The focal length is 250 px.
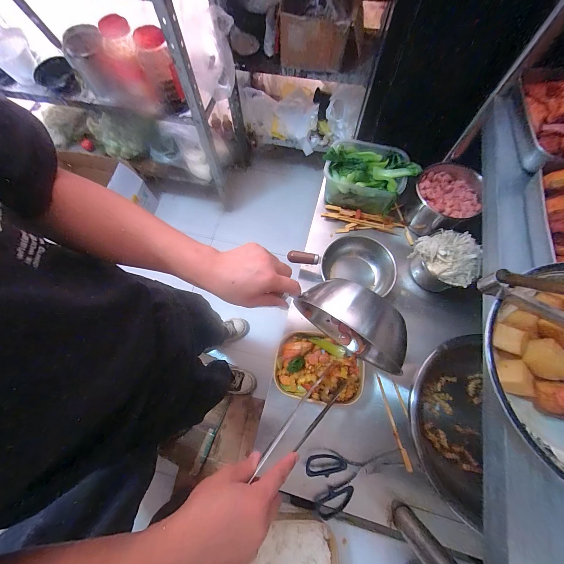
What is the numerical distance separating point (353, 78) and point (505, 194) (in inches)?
44.60

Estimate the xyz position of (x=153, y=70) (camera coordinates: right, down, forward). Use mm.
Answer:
(-460, -759, 880)

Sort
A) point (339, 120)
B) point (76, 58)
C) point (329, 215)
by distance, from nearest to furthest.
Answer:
point (329, 215)
point (76, 58)
point (339, 120)

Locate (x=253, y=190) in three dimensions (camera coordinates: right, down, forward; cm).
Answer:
(-20.7, -67.5, 180.3)

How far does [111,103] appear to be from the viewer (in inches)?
40.36

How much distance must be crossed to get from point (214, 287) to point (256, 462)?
23.8cm

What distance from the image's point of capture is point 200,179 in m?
1.360

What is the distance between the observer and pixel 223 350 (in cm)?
128.8

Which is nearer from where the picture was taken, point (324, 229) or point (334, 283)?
point (334, 283)

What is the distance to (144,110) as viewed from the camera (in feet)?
3.335

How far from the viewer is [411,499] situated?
1.463 ft

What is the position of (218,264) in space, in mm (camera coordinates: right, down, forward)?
(-83, -22, 319)

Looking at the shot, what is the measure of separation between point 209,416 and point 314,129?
1.648 metres

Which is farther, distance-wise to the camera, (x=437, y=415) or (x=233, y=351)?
(x=233, y=351)

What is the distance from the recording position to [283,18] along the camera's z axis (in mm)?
984

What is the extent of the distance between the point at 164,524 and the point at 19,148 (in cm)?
39.6

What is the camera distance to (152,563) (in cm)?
22.3

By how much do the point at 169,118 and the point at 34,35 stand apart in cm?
87.4

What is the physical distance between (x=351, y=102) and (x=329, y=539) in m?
1.650

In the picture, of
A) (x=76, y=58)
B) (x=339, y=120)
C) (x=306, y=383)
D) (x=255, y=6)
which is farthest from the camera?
(x=339, y=120)

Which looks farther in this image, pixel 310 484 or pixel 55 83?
pixel 55 83

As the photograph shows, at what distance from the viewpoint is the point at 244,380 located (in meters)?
1.179

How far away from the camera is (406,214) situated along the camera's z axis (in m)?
0.641
